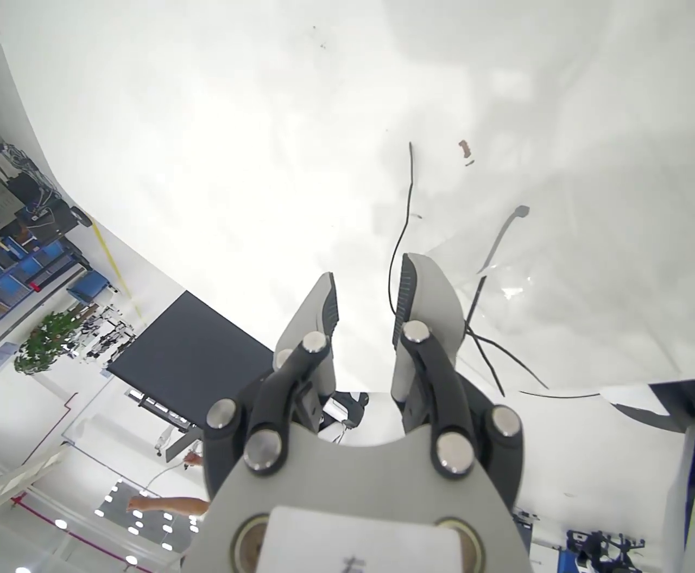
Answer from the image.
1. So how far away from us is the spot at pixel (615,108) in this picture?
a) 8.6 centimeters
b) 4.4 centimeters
a
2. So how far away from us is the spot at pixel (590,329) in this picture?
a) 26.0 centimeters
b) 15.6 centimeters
b
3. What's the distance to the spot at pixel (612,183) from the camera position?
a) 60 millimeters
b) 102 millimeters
b
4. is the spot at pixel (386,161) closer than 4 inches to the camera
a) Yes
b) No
b
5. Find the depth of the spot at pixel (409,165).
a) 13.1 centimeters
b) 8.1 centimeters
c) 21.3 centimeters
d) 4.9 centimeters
a
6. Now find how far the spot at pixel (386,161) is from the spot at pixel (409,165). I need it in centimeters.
1.2 centimeters
